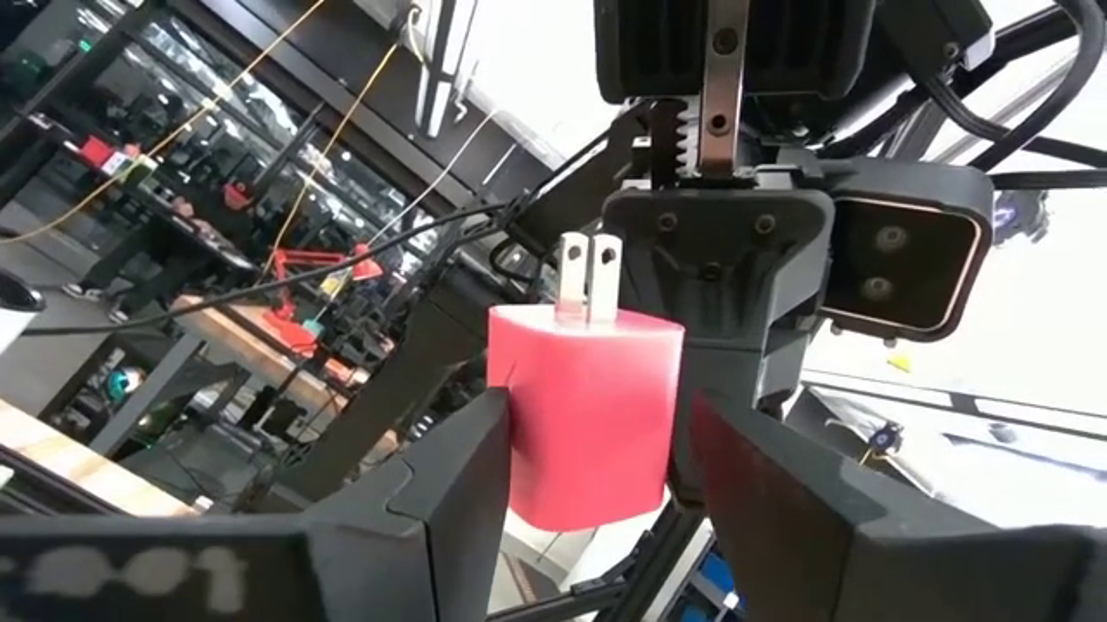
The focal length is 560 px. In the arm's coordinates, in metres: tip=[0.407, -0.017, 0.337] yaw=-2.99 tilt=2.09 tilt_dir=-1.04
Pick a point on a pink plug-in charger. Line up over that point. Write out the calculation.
Pink plug-in charger: at (585, 415)
Spot straight below the gripper: (608, 413)
Error right in the picture ≈ -0.003 m
Error up in the picture ≈ -0.007 m
Picture right, in the arm's axes = (cos(yaw), sin(yaw)) = (cos(-2.99), sin(-2.99)) = (-0.989, -0.151)
Picture up, in the arm's axes = (-sin(yaw), cos(yaw)) = (0.151, -0.989)
Move = error right × picture right + error up × picture up = -0.003 × (-0.989, -0.151) + (-0.007) × (0.151, -0.989) = (0.002, 0.007) m
Target = tip + move = (0.407, -0.017) + (0.002, 0.007) = (0.409, -0.010) m
Distance to move = √(0.002² + 0.007²) = 0.007 m
Lined up before moving (within 0.02 m)? 0.007 < 0.02, so yes
